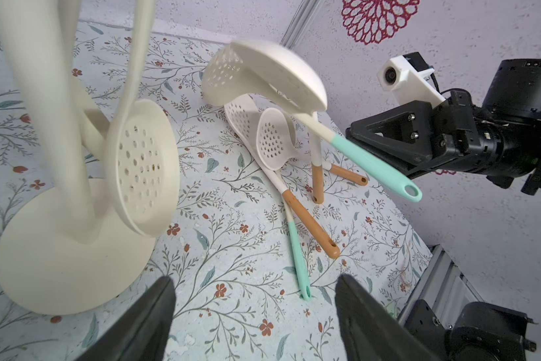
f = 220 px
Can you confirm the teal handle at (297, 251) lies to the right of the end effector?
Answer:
yes
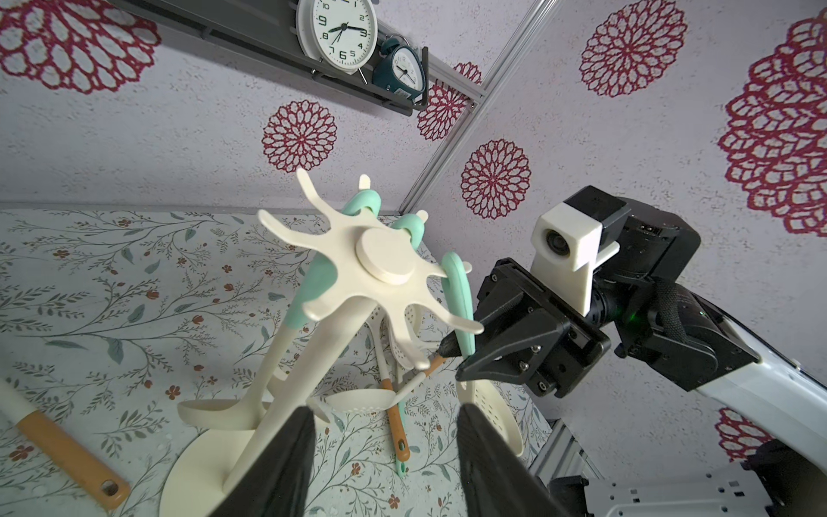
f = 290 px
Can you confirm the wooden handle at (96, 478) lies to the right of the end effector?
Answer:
no
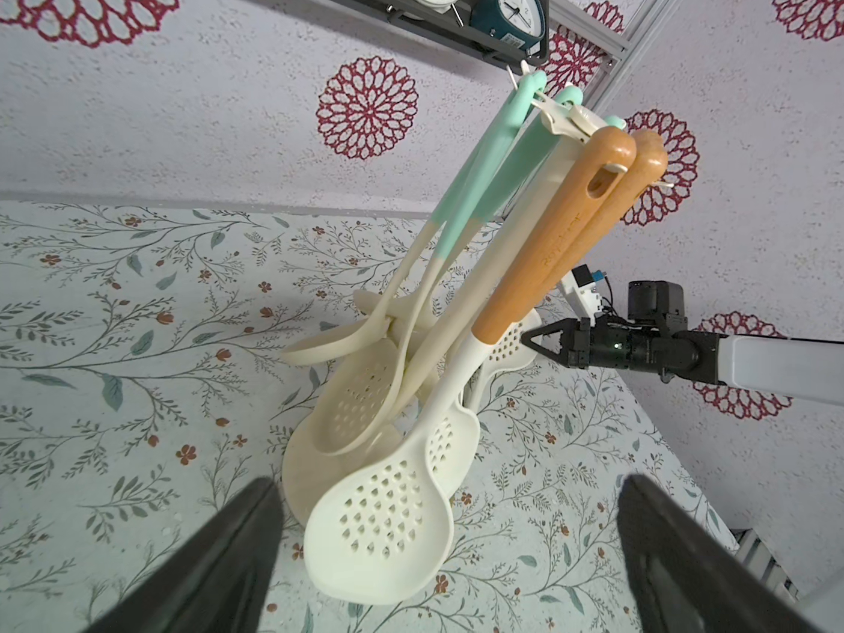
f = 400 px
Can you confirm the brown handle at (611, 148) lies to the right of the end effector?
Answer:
yes
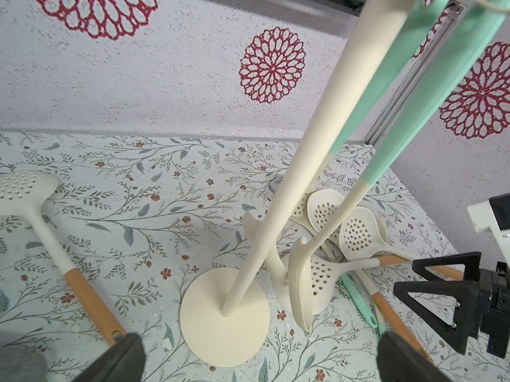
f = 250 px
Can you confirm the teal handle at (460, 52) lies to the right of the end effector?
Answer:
yes
